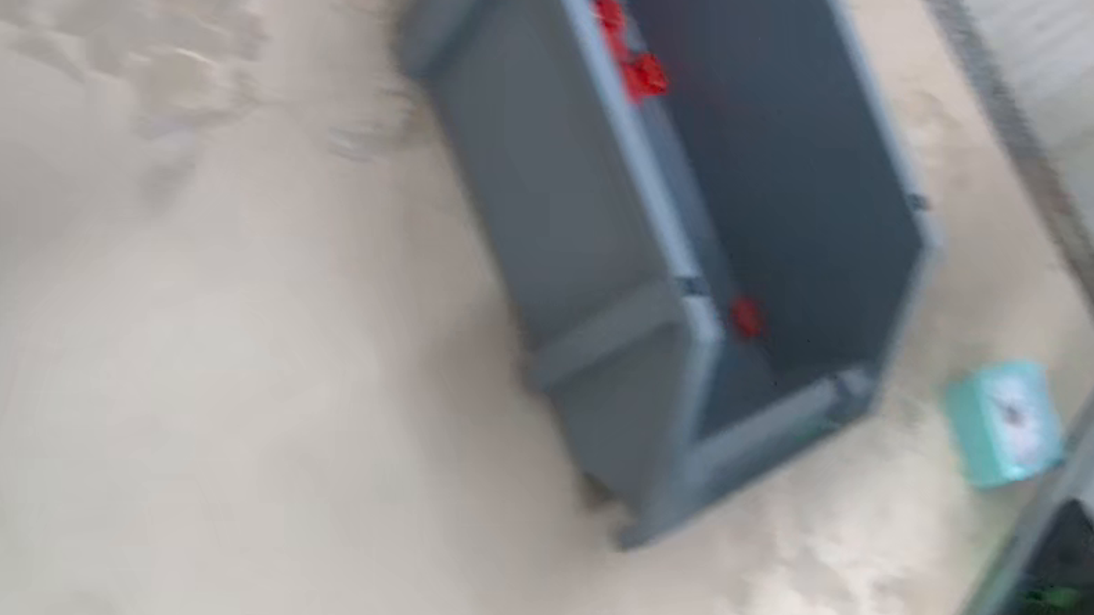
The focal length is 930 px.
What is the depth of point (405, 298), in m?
0.375
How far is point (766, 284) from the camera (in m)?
0.467
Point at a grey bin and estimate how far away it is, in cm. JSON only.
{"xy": [733, 186], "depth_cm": 46.6}
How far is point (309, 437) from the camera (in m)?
0.339
